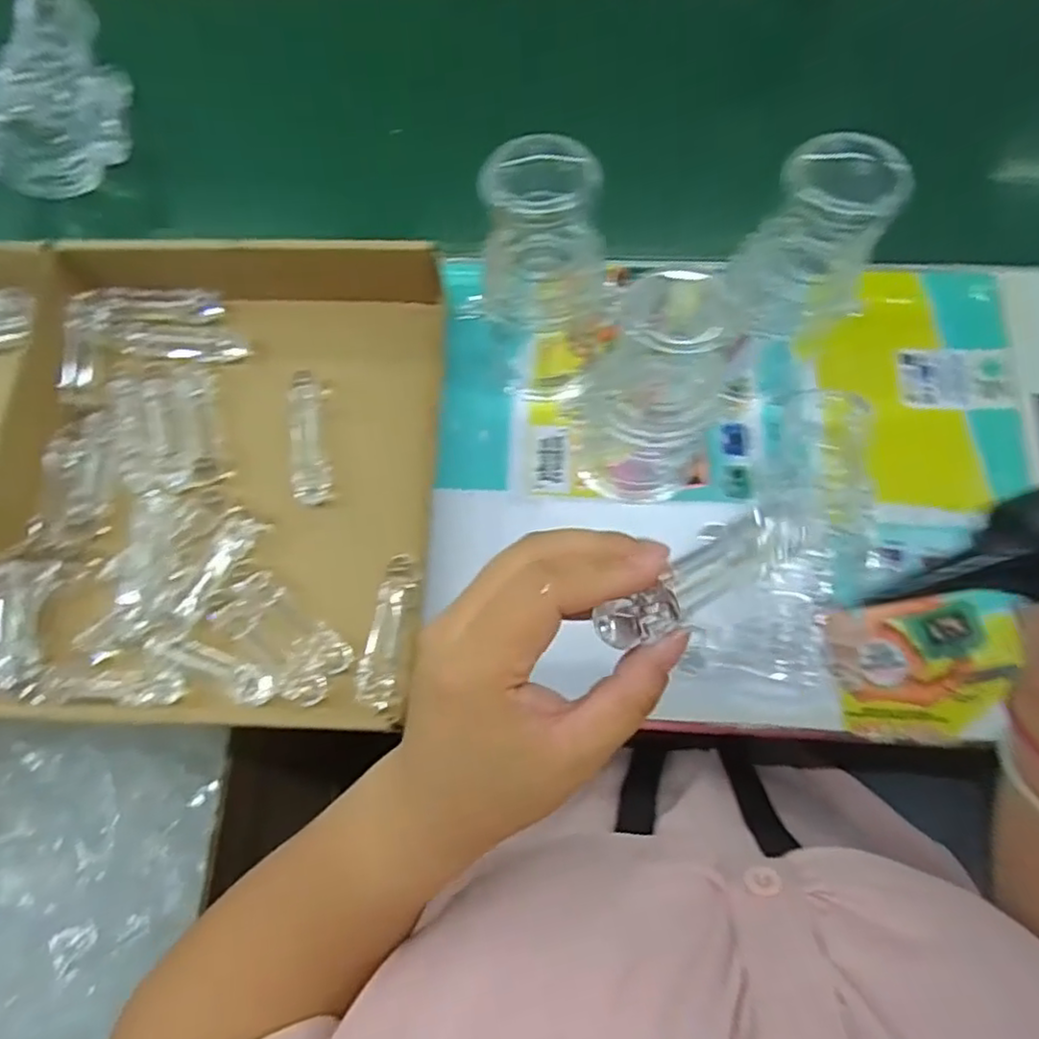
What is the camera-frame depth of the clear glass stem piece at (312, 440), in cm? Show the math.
Opposite edges: (307, 371), (312, 507)
Actual size across the view: about 9.3 cm
Size in the image = sqrt((312 - 307)^2 + (507 - 371)^2) = 136 px
Focal length: about 660 px
Depth = focal length * actual size / size in the image = 660 * 9.3 / 136 = 45.1 cm
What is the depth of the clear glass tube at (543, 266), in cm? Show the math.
Opposite edges: (539, 133), (551, 401)
Actual size across the view: about 15.8 cm
Size in the image = sqrt((551 - 539)^2 + (401 - 133)^2) = 268 px
Depth = focal length * actual size / size in the image = 660 * 15.8 / 268 = 38.9 cm
